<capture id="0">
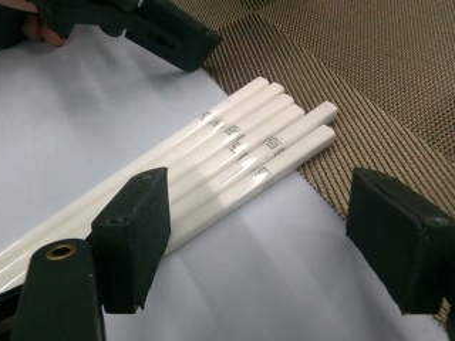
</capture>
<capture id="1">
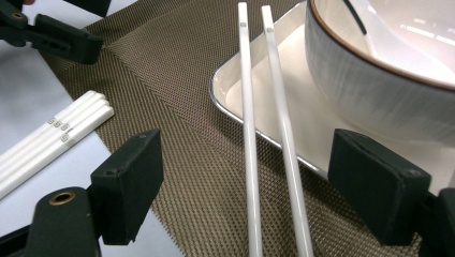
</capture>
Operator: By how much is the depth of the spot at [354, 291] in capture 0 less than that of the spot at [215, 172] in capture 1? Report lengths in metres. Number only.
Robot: 0.04
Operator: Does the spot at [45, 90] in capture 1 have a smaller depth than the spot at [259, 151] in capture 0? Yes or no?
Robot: no
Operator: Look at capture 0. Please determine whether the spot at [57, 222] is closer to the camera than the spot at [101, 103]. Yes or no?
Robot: yes
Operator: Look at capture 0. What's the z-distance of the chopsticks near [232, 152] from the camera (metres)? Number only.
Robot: 0.12
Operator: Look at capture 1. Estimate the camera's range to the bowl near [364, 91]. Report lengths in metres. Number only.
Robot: 0.09
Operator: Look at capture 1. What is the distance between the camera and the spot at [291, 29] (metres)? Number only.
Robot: 0.20
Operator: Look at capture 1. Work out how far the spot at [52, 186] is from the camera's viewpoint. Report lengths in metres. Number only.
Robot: 0.14
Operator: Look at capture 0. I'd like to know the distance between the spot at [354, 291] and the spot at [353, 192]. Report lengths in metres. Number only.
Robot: 0.03
